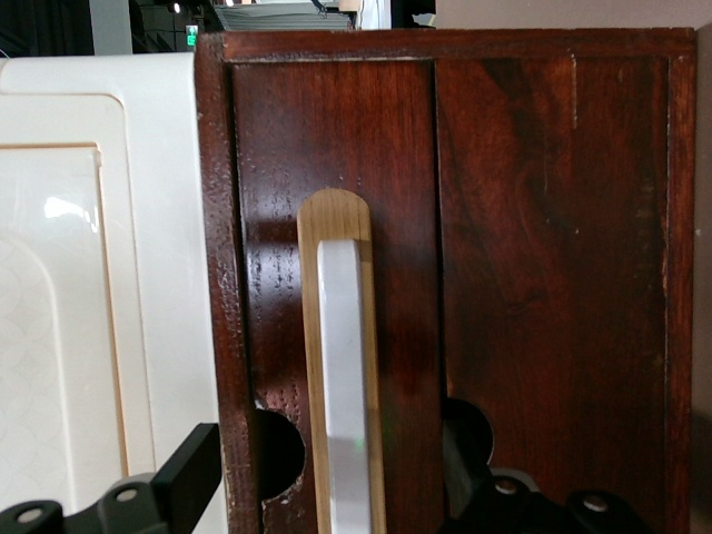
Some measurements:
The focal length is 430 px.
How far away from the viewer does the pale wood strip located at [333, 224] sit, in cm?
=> About 17.2cm.
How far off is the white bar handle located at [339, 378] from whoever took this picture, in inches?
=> About 5.9in.
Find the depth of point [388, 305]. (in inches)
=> About 7.1in.
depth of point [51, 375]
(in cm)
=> About 17.8cm.
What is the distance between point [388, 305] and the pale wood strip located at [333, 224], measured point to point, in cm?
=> About 4.1cm.
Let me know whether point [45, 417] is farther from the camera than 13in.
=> No.
